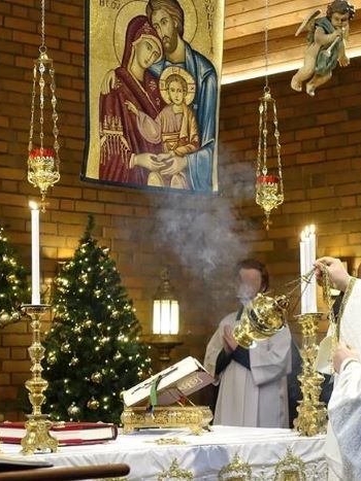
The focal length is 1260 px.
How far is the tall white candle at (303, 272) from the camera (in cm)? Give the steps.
Endpoints: (304, 226), (304, 312)
Actual size ~ 36.3 cm
Size in the image = 312 - 226 = 86 px
Distance from the camera = focal length * actual size / size in the image = 1260 * 36.3 / 86 = 531.8 cm
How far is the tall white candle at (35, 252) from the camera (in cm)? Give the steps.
Endpoints: (34, 201), (36, 305)
Actual size ~ 35.8 cm
Size in the image = sqrt((36 - 34)**2 + (305 - 201)**2) = 104 px
Distance from the camera = focal length * actual size / size in the image = 1260 * 35.8 / 104 = 433.7 cm
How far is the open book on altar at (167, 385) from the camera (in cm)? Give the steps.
Endpoints: (124, 406), (201, 364)
Actual size ~ 36.5 cm
Size in the image = sqrt((201 - 124)**2 + (406 - 364)**2) = 88 px
Distance from the camera = focal length * actual size / size in the image = 1260 * 36.5 / 88 = 522.6 cm
